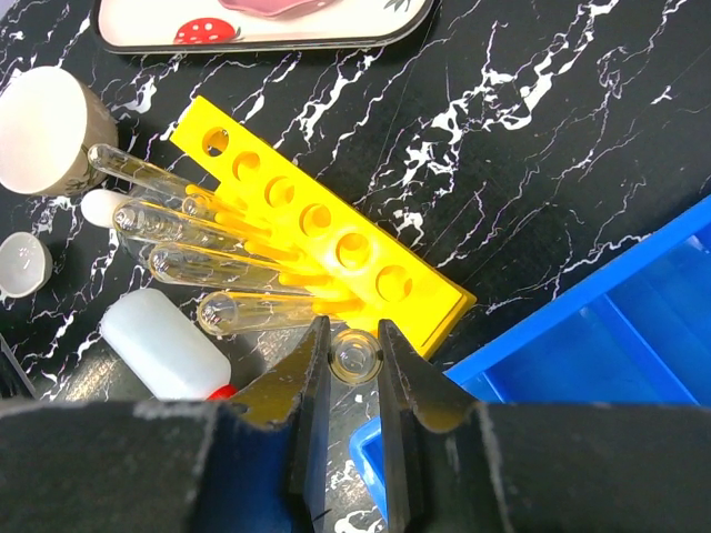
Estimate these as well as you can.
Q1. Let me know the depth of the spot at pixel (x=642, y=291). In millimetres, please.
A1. About 291 mm.

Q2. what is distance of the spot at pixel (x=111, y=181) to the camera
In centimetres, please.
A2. 43.7 cm, roughly.

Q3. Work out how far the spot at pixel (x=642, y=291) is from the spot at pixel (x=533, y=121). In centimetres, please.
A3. Somewhere around 14.5 cm.

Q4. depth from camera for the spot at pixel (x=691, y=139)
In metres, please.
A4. Maybe 0.296 m.

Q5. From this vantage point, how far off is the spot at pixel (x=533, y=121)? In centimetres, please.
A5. 32.7 cm or so.

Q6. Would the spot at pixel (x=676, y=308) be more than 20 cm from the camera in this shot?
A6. yes

